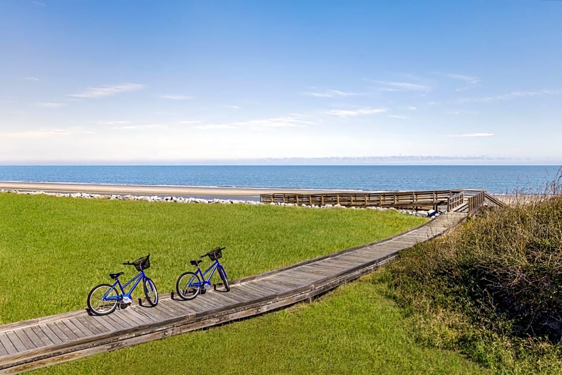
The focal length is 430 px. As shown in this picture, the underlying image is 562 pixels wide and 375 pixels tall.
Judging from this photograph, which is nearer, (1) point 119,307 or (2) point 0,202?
(1) point 119,307

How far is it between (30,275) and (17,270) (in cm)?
83

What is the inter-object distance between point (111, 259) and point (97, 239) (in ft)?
12.5

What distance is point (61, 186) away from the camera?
78.4m

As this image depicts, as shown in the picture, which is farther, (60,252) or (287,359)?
(60,252)

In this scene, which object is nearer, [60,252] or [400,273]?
[400,273]

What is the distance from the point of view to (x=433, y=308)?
1060 centimetres

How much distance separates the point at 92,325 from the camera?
28.8 feet

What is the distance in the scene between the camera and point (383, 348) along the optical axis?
29.5 feet

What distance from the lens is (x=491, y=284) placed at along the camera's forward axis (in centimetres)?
1055

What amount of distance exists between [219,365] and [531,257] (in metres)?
7.13

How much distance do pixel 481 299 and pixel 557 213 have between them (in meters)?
2.80

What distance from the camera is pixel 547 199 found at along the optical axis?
1199 cm

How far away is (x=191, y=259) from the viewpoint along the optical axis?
52.1 ft

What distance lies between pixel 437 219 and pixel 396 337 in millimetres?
15843

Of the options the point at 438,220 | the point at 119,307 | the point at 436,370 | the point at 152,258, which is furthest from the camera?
the point at 438,220

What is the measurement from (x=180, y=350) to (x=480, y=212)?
1620cm

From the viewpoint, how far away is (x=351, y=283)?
13367mm

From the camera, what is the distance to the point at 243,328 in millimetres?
9914

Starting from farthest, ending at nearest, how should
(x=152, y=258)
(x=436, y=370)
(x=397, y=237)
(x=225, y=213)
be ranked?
(x=225, y=213) > (x=397, y=237) > (x=152, y=258) > (x=436, y=370)

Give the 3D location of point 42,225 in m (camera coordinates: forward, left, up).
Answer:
(21.41, 11.89, -1.90)

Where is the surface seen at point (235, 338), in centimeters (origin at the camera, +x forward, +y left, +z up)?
(940, 100, -329)

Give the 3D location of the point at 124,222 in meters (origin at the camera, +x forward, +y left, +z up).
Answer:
(23.36, 8.49, -1.88)
